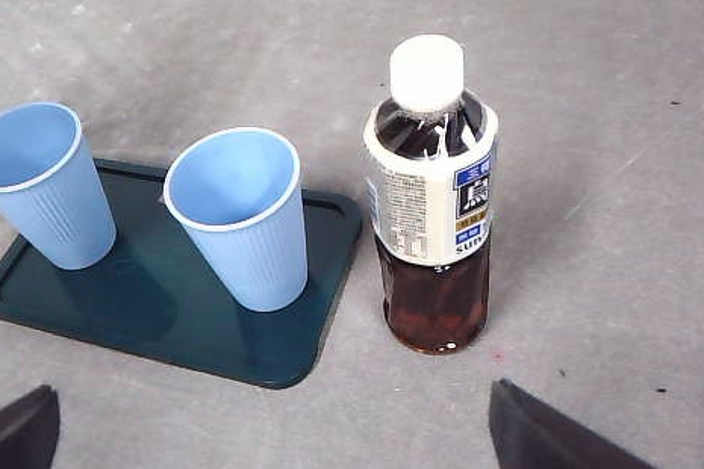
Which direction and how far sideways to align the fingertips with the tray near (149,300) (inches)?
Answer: 3.6 inches left
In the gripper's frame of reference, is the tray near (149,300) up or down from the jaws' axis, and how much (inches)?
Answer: 5.7 inches down
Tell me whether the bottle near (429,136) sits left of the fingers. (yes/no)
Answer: no
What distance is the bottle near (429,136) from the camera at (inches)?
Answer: roughly 11.7 inches
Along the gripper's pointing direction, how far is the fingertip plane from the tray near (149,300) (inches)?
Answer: roughly 13.4 inches
